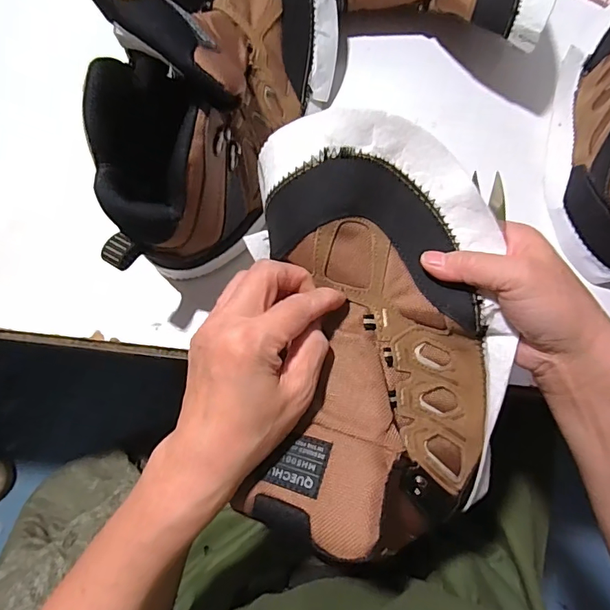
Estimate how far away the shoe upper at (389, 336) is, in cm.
27.4
